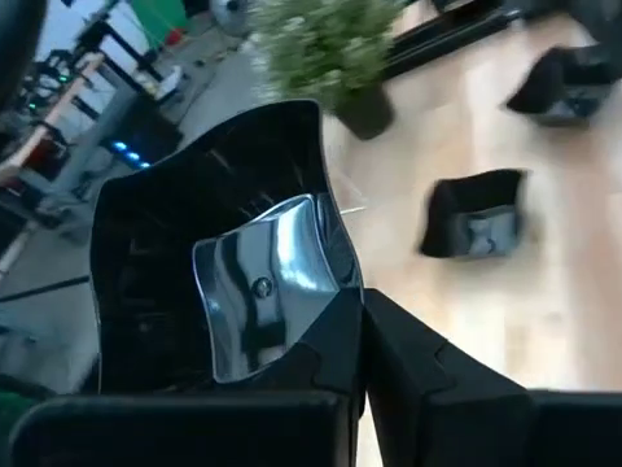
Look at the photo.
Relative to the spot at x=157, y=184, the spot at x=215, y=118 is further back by 3.15 metres.
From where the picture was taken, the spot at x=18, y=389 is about 2.13 metres away.
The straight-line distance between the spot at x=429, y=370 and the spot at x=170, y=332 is 0.10 metres.
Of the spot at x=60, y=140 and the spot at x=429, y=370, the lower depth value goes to the spot at x=429, y=370.
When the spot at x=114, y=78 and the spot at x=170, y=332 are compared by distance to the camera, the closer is the spot at x=170, y=332.
